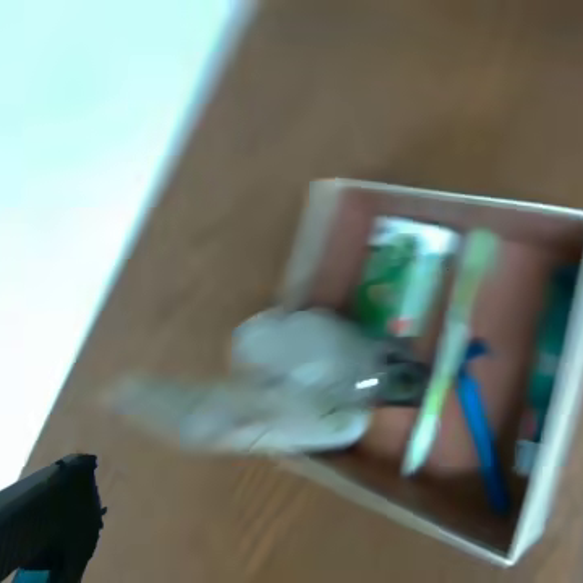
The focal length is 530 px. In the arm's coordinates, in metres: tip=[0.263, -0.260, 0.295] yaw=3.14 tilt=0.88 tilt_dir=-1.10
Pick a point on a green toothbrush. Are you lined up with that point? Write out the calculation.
Green toothbrush: at (476, 259)
Where the gripper would land if it went straight down: (554, 461)
Error right in the picture: about -0.039 m
Error up in the picture: about 0.145 m
Picture right, in the arm's axes = (cos(yaw), sin(yaw)) = (cos(3.14), sin(3.14)) = (-1.000, 0.002)
Picture up, in the arm's axes = (-sin(yaw), cos(yaw)) = (-0.002, -1.000)
Move = error right * picture right + error up * picture up = -0.039 * (-1.000, 0.002) + 0.145 * (-0.002, -1.000) = (0.039, -0.145) m
New position = tip + move = (0.263, -0.260) + (0.039, -0.145) = (0.302, -0.405) m
Distance to move = sqrt(0.039^2 + (-0.145)^2) = 0.150 m
Lined up (within 0.02 m)? 0.150 >= 0.02, so no
